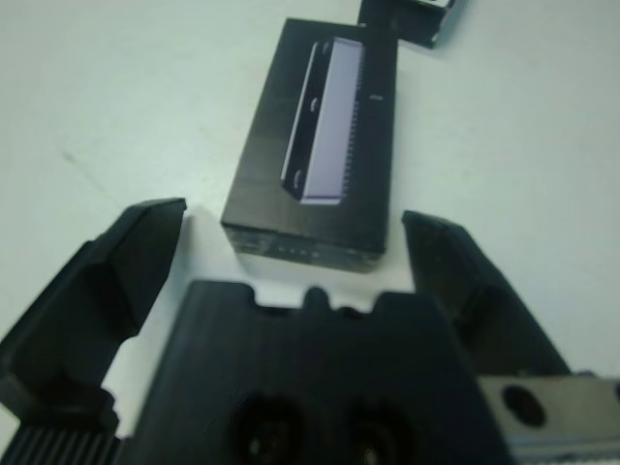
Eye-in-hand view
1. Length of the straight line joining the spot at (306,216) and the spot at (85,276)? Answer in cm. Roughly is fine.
6 cm
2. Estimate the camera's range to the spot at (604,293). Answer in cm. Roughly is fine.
11 cm
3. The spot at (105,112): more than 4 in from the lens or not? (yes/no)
Yes
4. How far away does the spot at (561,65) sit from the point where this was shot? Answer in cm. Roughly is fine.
16 cm
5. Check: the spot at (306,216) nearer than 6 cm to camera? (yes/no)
No
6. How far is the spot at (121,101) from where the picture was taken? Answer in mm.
147 mm
